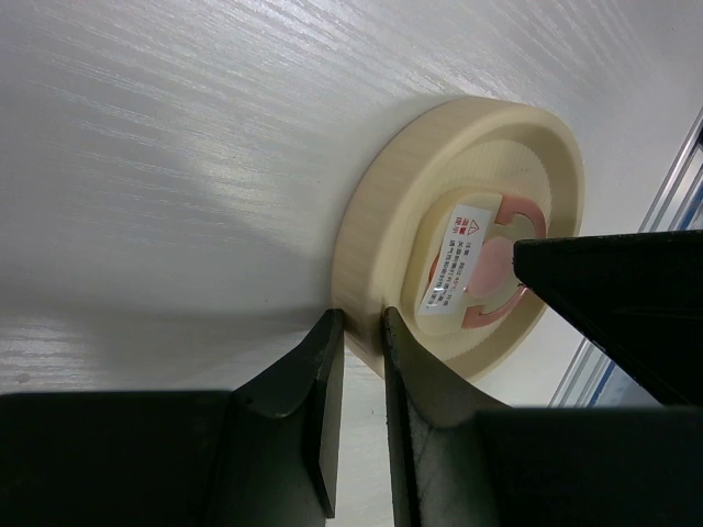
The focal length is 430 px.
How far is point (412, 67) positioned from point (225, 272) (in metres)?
0.080

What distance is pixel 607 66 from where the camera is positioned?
182 mm

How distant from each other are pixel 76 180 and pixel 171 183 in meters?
0.019

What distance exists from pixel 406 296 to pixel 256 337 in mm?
50

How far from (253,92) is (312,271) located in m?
0.055

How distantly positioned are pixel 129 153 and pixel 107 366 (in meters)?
0.054

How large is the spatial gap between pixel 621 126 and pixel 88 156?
0.227 meters

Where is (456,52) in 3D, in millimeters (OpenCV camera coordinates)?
(31, -66, 133)

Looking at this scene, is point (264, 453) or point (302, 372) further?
point (302, 372)

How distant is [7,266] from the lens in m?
0.087

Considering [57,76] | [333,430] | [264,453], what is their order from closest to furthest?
[264,453] < [57,76] < [333,430]

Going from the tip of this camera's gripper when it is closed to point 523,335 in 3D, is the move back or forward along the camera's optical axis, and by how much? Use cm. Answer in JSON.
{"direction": "forward", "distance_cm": 4.8}

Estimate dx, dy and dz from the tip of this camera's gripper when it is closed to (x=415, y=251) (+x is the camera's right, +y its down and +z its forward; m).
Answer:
(0.018, -0.023, -0.011)

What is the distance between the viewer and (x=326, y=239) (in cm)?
13.2

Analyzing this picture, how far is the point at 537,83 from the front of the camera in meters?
0.161

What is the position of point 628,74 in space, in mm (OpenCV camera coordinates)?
(125, -87, 195)

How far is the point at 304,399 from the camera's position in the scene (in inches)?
2.84

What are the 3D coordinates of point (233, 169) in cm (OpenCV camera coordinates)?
(-3.1, -2.4, 10.7)

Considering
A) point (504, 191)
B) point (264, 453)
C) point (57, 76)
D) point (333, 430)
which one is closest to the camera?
point (264, 453)

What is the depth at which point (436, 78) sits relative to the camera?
0.132m

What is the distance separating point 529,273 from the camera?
0.136 meters

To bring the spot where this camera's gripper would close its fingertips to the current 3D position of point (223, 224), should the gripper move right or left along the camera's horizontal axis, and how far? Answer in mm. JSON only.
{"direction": "left", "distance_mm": 35}

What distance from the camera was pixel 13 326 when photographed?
92mm

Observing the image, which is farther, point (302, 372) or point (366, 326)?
point (366, 326)

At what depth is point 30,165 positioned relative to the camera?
0.083 m

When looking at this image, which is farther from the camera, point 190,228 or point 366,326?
point 366,326

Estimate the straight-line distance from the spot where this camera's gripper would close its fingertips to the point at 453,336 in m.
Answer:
0.045
